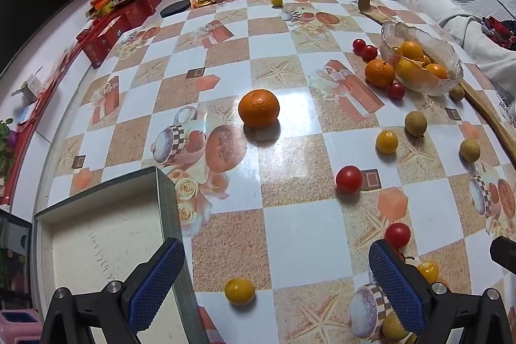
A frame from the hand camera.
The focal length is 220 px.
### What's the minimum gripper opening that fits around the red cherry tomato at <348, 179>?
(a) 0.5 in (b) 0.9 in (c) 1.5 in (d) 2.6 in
b

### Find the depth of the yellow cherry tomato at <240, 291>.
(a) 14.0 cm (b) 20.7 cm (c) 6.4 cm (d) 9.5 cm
a

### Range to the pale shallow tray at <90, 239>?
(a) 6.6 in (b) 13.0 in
a

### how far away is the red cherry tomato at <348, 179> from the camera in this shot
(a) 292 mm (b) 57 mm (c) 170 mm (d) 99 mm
c

